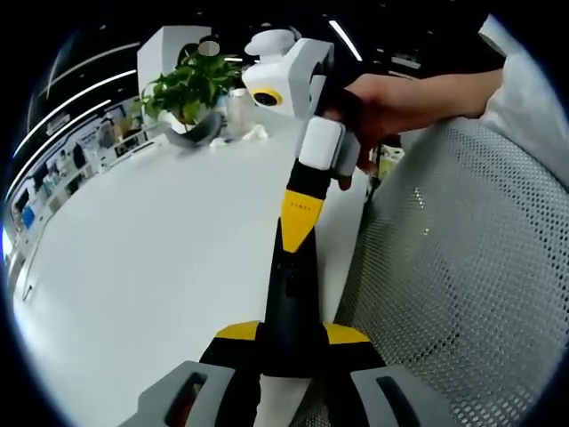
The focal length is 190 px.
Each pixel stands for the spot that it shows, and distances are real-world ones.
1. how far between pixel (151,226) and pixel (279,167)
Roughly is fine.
228mm
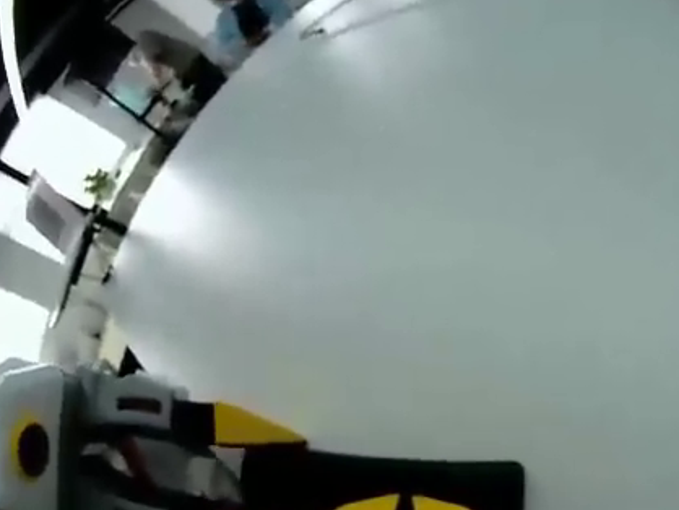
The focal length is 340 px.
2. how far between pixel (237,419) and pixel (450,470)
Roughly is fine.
91mm
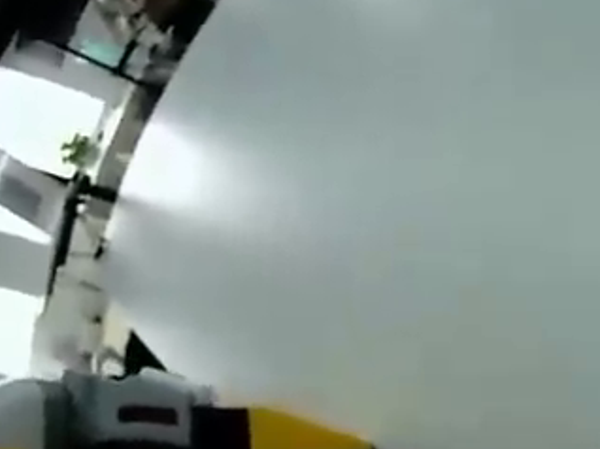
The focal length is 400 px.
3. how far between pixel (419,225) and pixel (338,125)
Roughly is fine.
104mm
